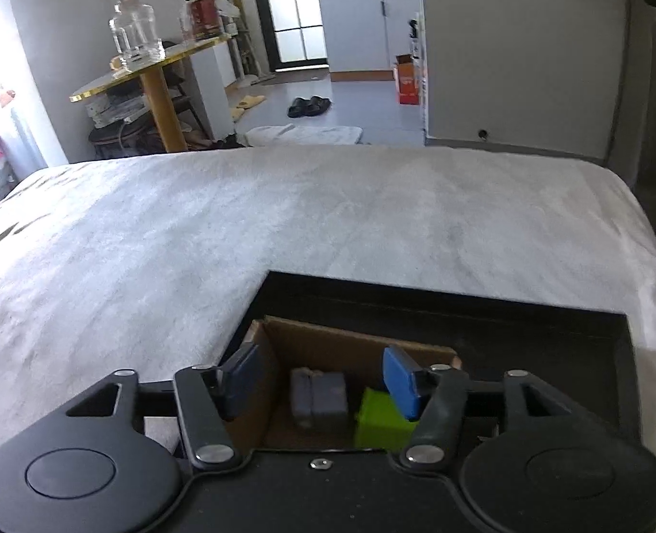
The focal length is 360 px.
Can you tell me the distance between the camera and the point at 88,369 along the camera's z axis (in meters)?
0.348

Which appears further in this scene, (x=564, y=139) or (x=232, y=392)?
(x=564, y=139)

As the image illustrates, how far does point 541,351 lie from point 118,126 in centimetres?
160.4

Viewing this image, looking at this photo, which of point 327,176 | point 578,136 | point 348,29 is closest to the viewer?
point 327,176

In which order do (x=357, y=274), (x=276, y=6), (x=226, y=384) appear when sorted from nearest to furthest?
(x=226, y=384), (x=357, y=274), (x=276, y=6)

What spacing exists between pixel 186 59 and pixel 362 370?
1.665 meters

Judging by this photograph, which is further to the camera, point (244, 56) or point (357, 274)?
point (244, 56)

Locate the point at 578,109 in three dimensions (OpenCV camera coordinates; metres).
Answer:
(1.057, -0.654, 1.117)

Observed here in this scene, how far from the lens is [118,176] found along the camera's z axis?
29.40 inches

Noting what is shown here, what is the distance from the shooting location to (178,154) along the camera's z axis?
0.762 metres

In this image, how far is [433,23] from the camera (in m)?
1.089

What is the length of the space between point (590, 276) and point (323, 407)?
1.160ft

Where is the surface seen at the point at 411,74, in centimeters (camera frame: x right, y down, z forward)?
(47.7, -107.7, 176.4)

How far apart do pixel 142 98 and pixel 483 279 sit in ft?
5.062

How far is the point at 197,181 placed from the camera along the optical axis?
651 mm

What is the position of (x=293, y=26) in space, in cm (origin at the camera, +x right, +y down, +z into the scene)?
(-28.4, -206.8, 256.2)

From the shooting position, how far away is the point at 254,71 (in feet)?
9.250

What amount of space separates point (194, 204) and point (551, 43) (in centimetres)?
139.1

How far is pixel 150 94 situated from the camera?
905 mm

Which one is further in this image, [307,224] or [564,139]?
[564,139]

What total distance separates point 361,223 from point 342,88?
7.016 feet

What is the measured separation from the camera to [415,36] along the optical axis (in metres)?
1.392

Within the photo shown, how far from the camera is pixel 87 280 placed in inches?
18.77
